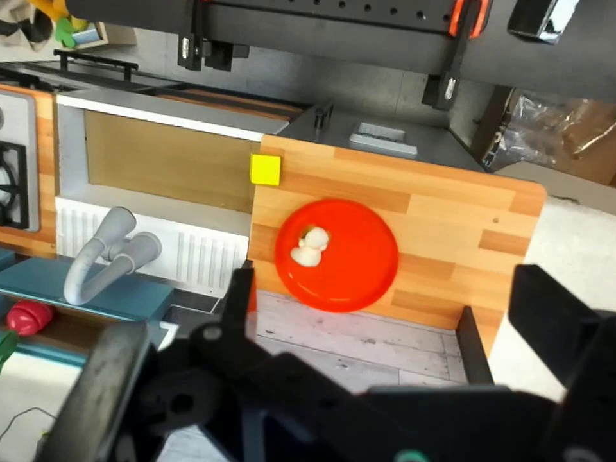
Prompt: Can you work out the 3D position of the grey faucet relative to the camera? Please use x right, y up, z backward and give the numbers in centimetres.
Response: (-27.7, -3.8, -59.6)

